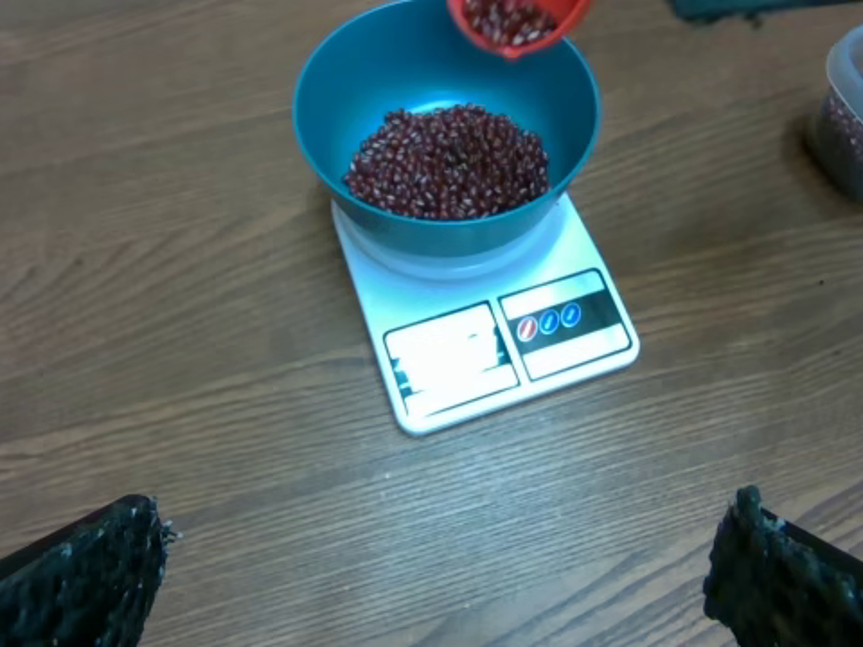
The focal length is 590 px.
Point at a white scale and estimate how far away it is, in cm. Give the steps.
Position in the image: (500, 324)
Opposite edges: (368, 323), (595, 248)
Size in pixels = sqrt((595 - 368)^2 + (323 - 248)^2) = 239 px
True size ≈ 15.1 cm
Depth = focal length * true size / size in pixels = 590 * 15.1 / 239 = 37.3 cm
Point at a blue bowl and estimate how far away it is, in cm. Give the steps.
Position in the image: (396, 62)
Opposite edges: (297, 85), (574, 174)
Size in pixels = sqrt((574 - 297)^2 + (174 - 85)^2) = 291 px
True size ≈ 16.7 cm
Depth = focal length * true size / size in pixels = 590 * 16.7 / 291 = 33.9 cm
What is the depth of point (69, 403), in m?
0.350
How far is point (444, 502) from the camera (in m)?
0.327
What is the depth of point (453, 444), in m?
0.341
